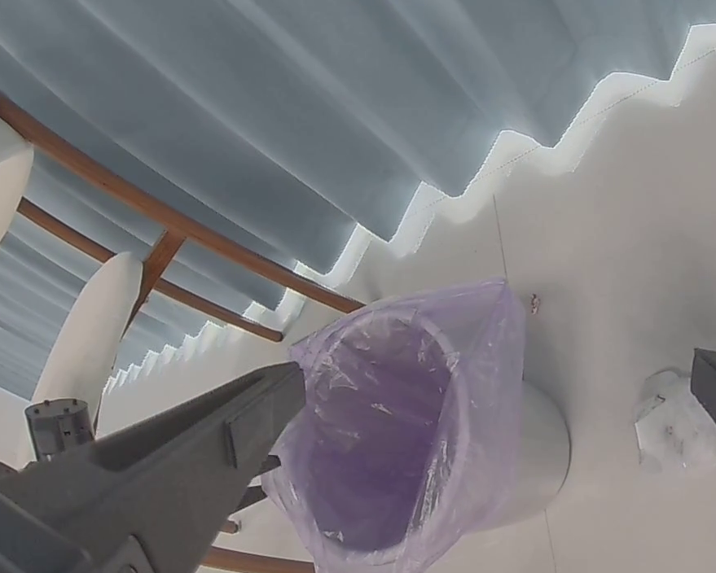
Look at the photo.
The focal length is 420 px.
Prompt: Does point (x=253, y=59) fall at a range of less than 1100 mm from the camera?
Response: Yes

Prompt: Does point (x=594, y=412) fall at a range of less than 200 mm from the camera?
Response: No

Prompt: Does point (x=116, y=209) fall at a range of less than 700 mm from the camera?
Response: No

Prompt: Does point (x=353, y=255) fall at a range of less than 600 mm from the camera?
Response: No

Prompt: Does point (x=339, y=452) fall at a range of less than 800 mm from the camera?
Response: Yes

